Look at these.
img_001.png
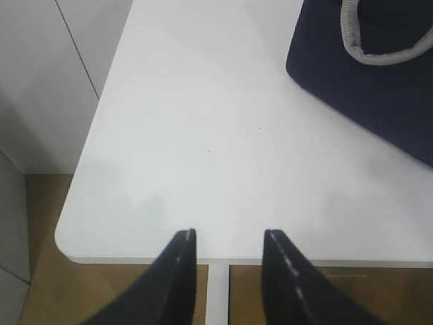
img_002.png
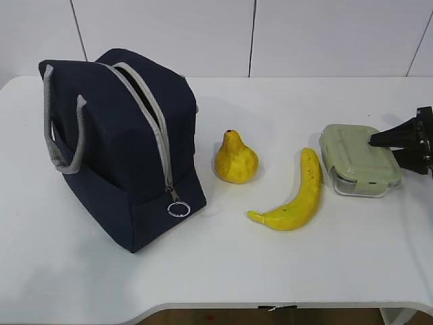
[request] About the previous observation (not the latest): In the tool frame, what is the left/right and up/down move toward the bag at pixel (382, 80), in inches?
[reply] right 5.6 and up 1.1
